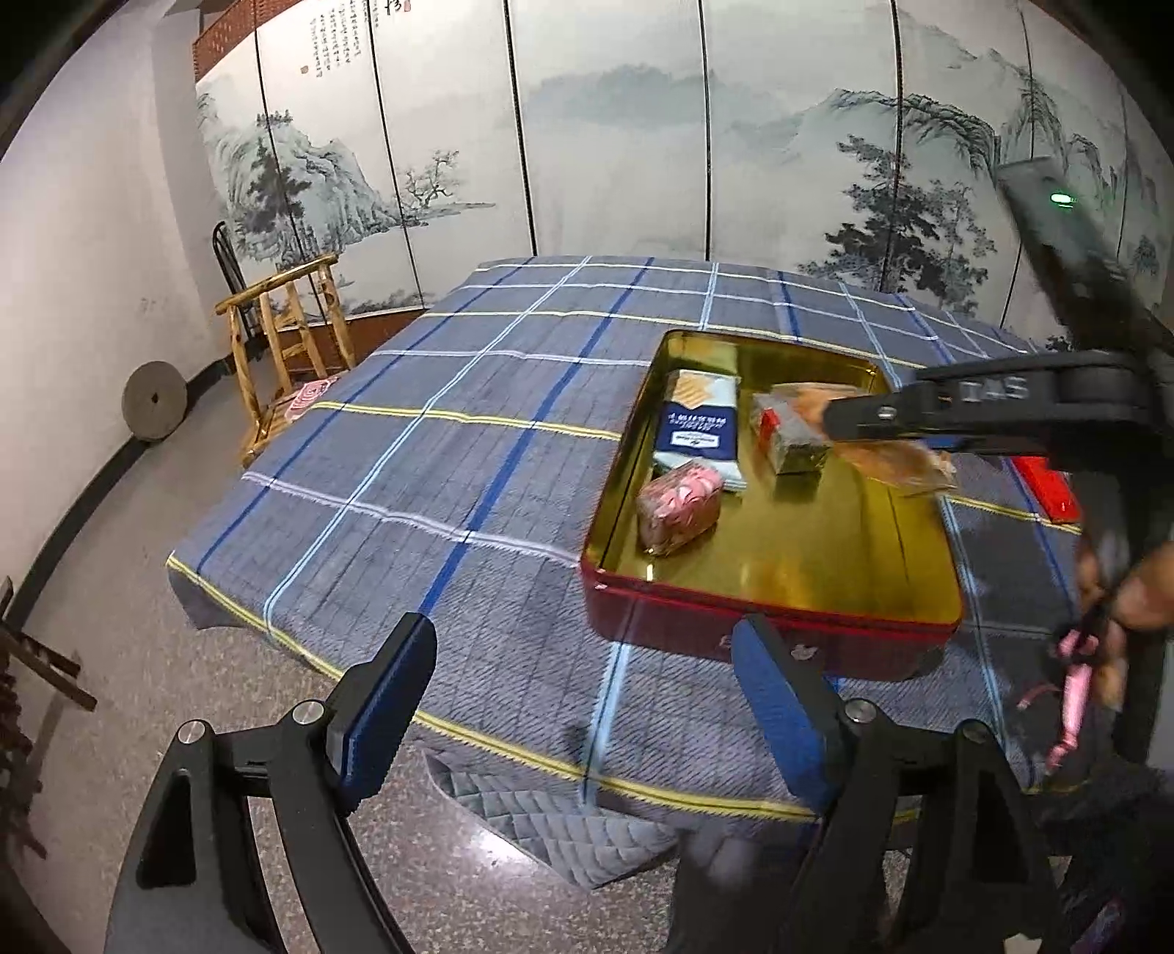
If the blue cracker pack at pixel (697, 433) started tipping sideways toward the packet at pixel (895, 462), which side of the blue cracker pack at pixel (697, 433), left or right as the camera sees it, would need a brace? Format: JSON

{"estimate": "right"}

If you had to point to where the grey-red pack at pixel (789, 440) isn't, would you point left or right of centre? Format: JSON

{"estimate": "left"}

If the pink wrapped snack tows the packet at pixel (895, 462) behind it, which way is the pair heading in the image, right or left? Format: JSON

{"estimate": "left"}

If an object sitting exactly at the photo's centre swapped places with the tray at pixel (770, 580), which way would that object move, right or left? Format: JSON

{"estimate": "right"}

